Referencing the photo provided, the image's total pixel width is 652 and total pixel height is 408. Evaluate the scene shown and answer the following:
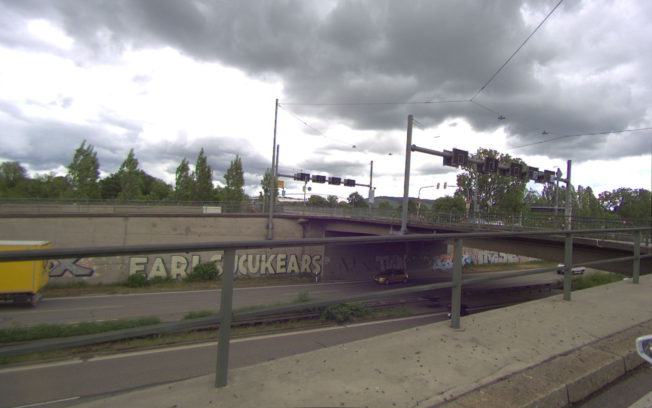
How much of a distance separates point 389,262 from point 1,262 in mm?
36626

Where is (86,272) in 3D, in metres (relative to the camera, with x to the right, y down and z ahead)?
(-19.95, 5.24, 27.52)

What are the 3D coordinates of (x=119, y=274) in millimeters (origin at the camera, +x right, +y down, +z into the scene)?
(-17937, 5566, 28607)

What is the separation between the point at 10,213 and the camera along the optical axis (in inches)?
984

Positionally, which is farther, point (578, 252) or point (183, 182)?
point (183, 182)

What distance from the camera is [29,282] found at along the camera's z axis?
2097 cm

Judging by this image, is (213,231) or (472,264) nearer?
(213,231)

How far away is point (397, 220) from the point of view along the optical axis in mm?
25984

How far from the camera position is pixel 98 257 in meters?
27.9

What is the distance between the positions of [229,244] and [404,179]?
60.9 ft

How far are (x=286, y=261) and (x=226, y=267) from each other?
6474 mm

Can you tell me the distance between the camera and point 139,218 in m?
29.4

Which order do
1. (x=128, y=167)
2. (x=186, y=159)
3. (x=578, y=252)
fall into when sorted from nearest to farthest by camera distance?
(x=578, y=252) → (x=128, y=167) → (x=186, y=159)

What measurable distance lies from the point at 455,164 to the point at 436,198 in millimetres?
47825

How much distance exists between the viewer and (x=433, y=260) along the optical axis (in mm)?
48361

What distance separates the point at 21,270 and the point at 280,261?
20.7 meters

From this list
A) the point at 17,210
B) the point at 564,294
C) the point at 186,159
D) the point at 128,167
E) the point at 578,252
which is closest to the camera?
the point at 578,252

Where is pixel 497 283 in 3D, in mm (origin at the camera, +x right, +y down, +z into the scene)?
(19372, 8427, 38372)

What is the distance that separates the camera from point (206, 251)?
106ft

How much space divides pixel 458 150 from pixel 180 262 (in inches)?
1046

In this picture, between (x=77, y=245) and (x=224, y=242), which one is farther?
(x=224, y=242)

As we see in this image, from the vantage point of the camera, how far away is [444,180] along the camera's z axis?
5684 centimetres

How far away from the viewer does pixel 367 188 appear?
63876 mm
